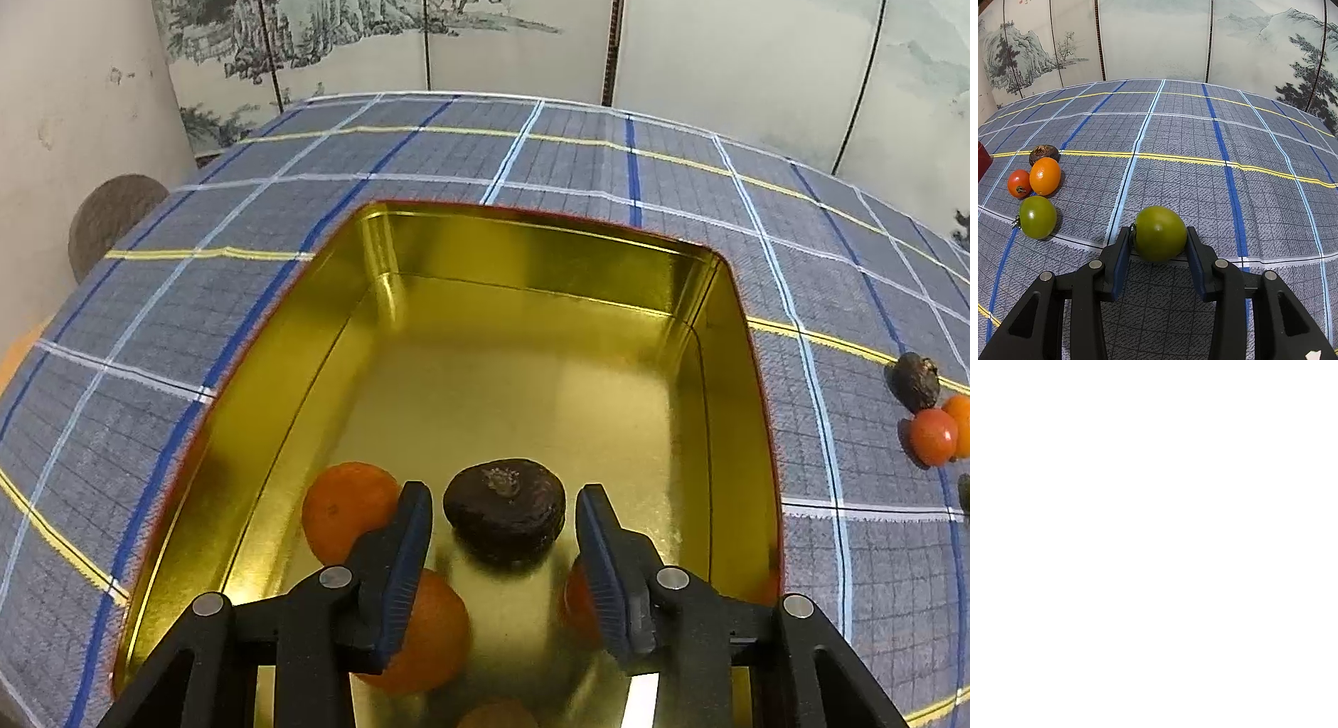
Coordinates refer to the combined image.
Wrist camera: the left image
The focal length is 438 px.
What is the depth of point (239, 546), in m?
0.138
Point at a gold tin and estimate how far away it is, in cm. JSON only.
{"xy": [386, 253], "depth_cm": 21.2}
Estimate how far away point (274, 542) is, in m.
0.141
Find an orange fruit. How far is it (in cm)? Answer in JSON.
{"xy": [348, 510], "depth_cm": 12.2}
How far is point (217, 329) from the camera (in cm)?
21.0
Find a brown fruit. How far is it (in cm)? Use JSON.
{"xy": [503, 511], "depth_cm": 12.6}
